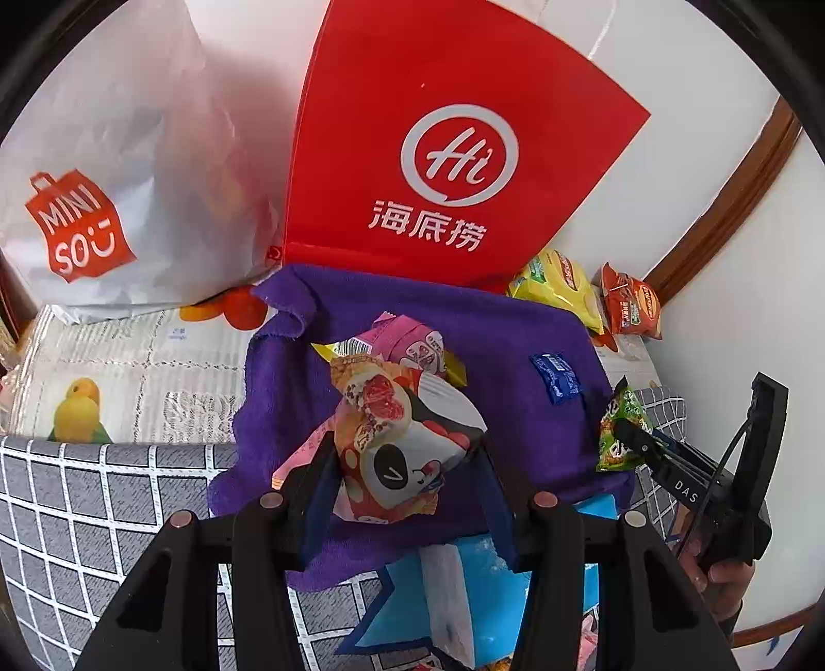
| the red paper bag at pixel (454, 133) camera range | 16.7 cm |
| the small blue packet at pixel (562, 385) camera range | 29.4 cm |
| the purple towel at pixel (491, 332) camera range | 31.3 cm |
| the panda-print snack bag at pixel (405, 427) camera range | 9.3 cm |
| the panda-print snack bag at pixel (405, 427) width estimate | 4.9 cm |
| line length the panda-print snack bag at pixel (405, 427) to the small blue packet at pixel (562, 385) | 25.6 cm |
